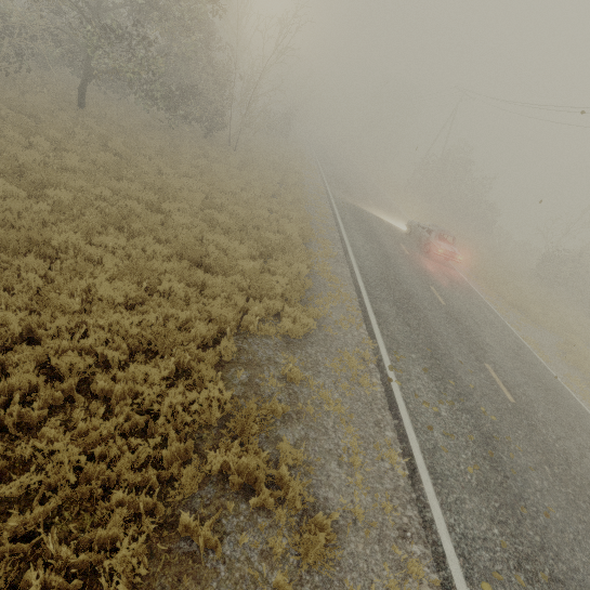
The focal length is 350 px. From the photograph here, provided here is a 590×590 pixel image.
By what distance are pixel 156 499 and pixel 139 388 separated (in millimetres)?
1592

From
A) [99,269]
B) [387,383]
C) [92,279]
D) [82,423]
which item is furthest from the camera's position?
[387,383]

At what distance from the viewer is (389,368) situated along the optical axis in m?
8.46

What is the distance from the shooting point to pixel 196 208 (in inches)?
484

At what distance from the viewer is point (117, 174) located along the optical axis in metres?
11.9

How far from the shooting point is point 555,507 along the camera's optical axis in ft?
21.5

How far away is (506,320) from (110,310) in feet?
52.5

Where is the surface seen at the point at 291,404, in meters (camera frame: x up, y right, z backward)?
(-2.04, -0.07, -6.48)

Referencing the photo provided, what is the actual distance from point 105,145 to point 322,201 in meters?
12.2

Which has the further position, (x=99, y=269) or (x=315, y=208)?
(x=315, y=208)

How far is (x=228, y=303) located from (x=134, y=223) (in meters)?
3.71

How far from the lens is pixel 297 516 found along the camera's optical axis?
4778mm

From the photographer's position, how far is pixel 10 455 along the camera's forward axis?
417 cm

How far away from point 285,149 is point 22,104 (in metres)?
22.2

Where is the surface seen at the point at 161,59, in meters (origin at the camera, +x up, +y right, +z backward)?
(9.63, -5.44, -13.96)

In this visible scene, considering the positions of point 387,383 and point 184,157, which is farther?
point 184,157

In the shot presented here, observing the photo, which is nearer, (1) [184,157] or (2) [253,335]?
(2) [253,335]

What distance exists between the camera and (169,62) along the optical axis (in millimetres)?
19583

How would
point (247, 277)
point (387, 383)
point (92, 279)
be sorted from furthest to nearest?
point (247, 277), point (387, 383), point (92, 279)

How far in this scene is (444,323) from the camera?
473 inches

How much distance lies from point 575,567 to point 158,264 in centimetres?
948

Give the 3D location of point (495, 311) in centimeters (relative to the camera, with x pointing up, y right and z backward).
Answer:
(-73, 904, -1593)
